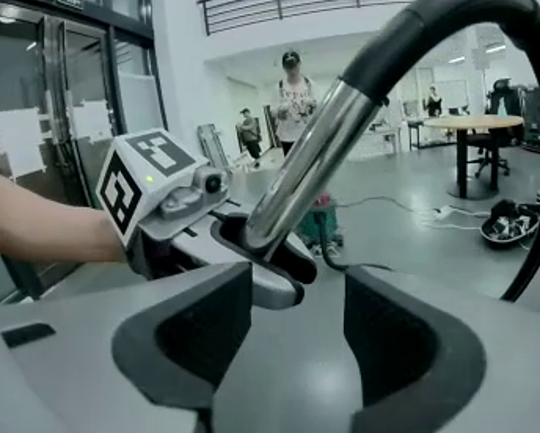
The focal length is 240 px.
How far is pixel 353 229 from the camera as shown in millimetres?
2034

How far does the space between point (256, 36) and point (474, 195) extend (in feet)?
14.055

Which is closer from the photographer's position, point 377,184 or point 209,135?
point 377,184

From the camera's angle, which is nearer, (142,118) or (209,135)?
(142,118)

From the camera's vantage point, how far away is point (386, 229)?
1887 mm

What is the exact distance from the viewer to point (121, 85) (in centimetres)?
257.9

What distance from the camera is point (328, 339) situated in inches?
45.16

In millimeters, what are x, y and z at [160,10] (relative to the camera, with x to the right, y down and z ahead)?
(-1837, -3053, 2684)

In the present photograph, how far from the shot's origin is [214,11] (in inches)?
141.81

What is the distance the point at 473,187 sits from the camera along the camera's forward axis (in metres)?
2.067

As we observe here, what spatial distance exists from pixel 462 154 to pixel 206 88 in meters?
4.380

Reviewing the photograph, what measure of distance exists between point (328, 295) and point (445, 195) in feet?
5.729

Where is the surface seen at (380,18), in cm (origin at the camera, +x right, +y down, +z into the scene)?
(195.6, -347.0, 299.1)

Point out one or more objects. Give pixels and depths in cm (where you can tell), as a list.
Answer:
- chrome wand (322, 152)
- black hose (501, 13)
- vacuum cleaner (322, 220): 171.8 cm

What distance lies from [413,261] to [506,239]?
64.7 cm

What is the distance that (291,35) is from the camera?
344.7 centimetres

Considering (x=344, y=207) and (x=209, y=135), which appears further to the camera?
(x=209, y=135)

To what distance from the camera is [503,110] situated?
4.867 feet
